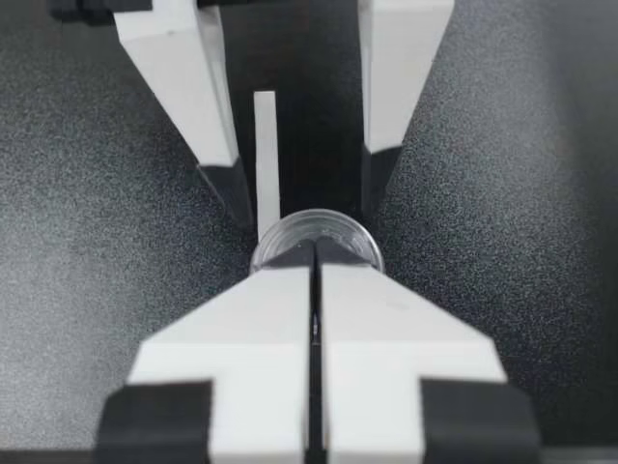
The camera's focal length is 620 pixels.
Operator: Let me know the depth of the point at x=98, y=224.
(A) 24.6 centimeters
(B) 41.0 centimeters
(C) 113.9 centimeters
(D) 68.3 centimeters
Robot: A
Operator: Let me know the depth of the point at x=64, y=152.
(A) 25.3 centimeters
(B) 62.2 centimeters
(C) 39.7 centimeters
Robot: A
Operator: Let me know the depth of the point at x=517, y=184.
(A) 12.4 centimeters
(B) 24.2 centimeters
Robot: B
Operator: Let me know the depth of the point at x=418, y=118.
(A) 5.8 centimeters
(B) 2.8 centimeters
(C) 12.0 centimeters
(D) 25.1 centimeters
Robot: D
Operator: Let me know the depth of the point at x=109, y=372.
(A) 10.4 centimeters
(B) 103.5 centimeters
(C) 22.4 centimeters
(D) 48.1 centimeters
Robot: C
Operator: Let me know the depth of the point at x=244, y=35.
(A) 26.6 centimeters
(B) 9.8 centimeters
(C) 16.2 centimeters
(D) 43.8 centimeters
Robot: A
